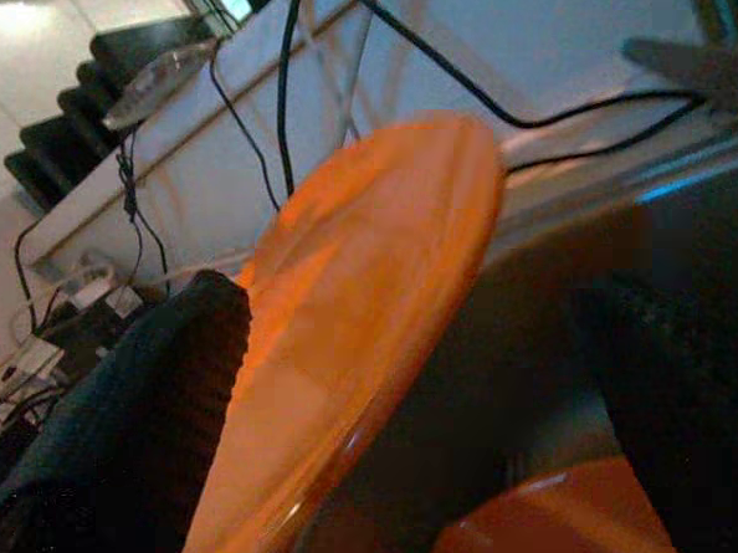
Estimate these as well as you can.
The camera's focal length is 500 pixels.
1. For this image, is the spot at pixel (308, 52) less than 100 centimeters away from the camera?
Yes
2. The spot at pixel (667, 344) is it farther from camera than the spot at pixel (96, 224)?
No
3. Depth reading at the spot at pixel (683, 373)? Measure in cm. Just the number.
6.5
4. From the spot at pixel (726, 22), how far is the spot at pixel (96, 224)? Measure in cm. Just the number.
73.3
5. how far is the spot at pixel (308, 52) from the spot at pixel (667, 344) in real life
Measure in cm. Just the number.
41.9
6. Hey, which is nearer the camera, the spot at pixel (671, 214) or the spot at pixel (517, 142)?
spot at pixel (671, 214)
7. Depth reading at the spot at pixel (726, 22)? Measure in cm. Just the number.
28.5
